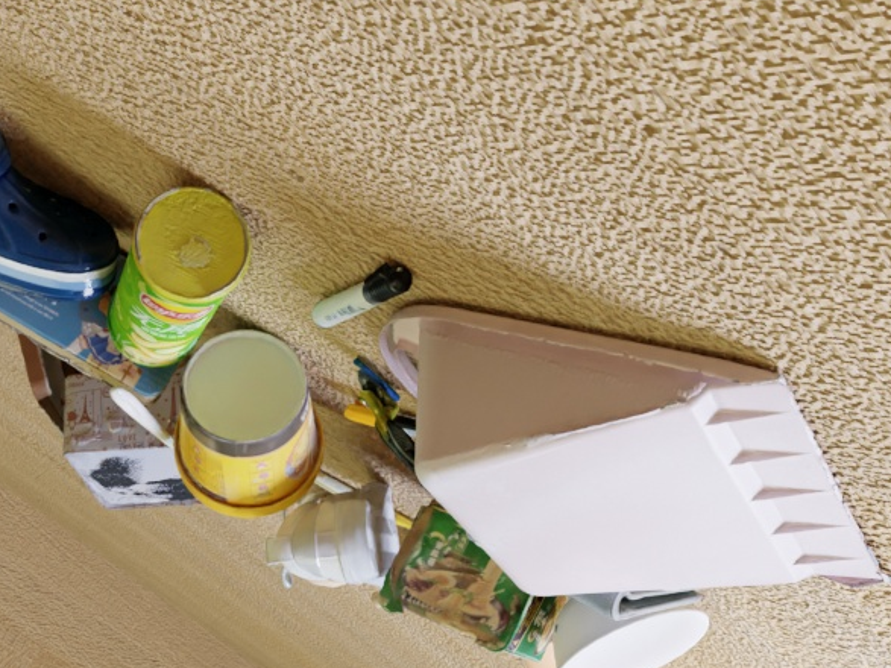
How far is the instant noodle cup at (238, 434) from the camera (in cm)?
105.2
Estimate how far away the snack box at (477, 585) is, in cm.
106.7
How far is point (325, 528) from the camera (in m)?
1.097
